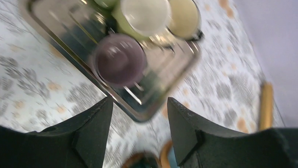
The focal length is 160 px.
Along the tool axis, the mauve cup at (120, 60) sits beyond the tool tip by 11.7cm.
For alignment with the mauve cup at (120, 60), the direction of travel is left.
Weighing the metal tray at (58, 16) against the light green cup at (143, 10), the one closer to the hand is the light green cup.
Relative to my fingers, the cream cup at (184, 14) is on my right.
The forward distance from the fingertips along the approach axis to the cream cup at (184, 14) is 21.4cm.
